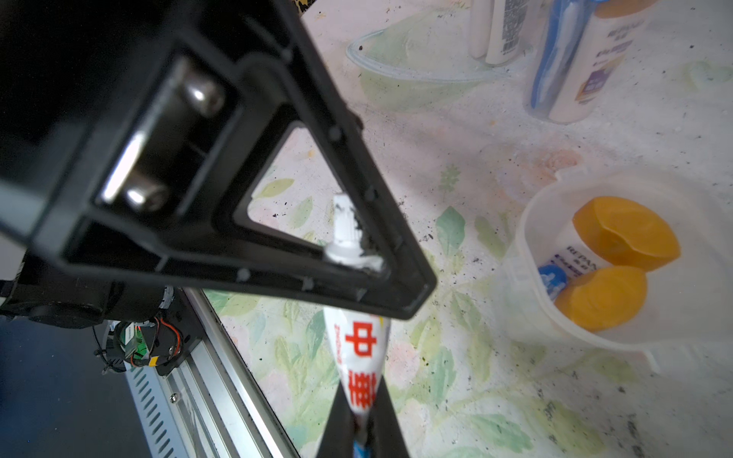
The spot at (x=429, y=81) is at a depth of 35 cm.
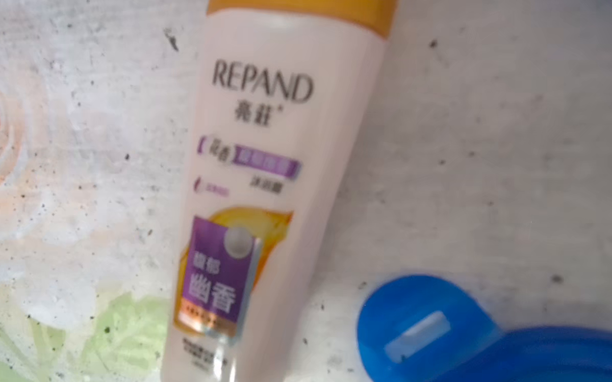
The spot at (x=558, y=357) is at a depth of 9 cm.
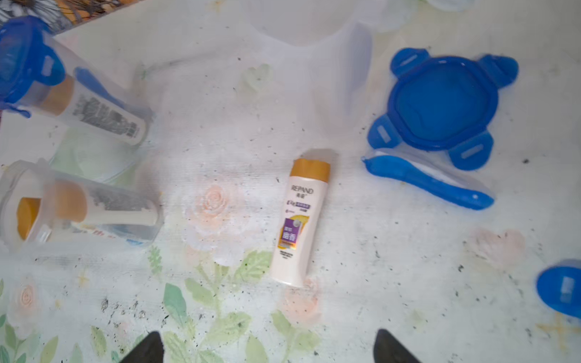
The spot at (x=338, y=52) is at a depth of 29 cm.
